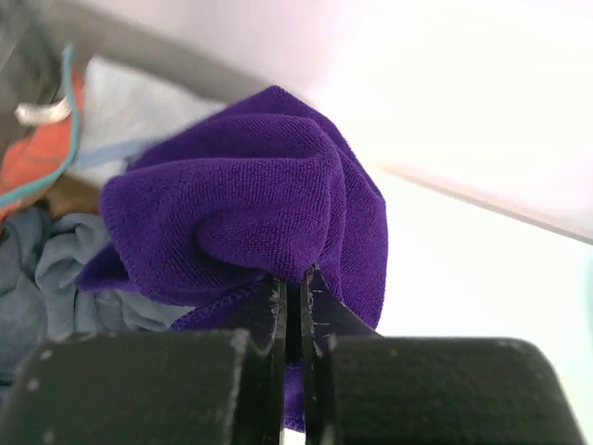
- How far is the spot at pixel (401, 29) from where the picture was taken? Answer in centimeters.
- About 26.9 centimeters
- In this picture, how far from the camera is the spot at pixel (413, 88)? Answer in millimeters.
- About 329 millimeters
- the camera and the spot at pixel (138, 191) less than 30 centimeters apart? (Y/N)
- Y
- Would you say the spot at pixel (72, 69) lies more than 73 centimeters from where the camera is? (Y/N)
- N
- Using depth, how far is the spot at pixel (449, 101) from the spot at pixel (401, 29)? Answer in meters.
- About 0.101 meters
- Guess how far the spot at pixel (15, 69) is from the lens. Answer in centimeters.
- About 31.9 centimeters
